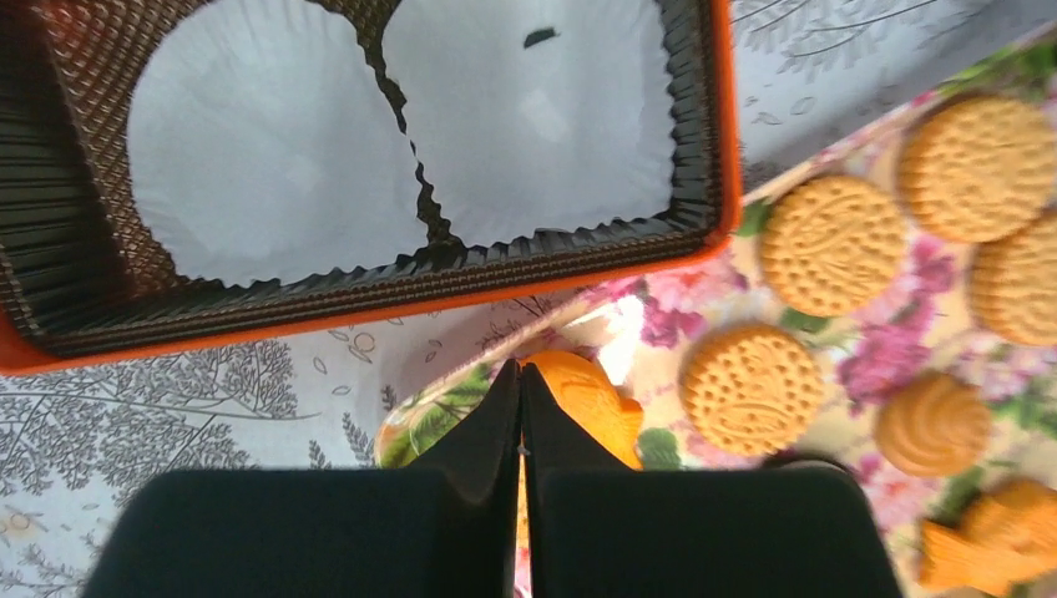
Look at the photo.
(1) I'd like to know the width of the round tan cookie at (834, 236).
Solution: Approximately 4.7cm.
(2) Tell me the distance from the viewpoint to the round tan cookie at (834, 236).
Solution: Approximately 17.9cm.
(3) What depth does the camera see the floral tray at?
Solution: Approximately 19.3cm.
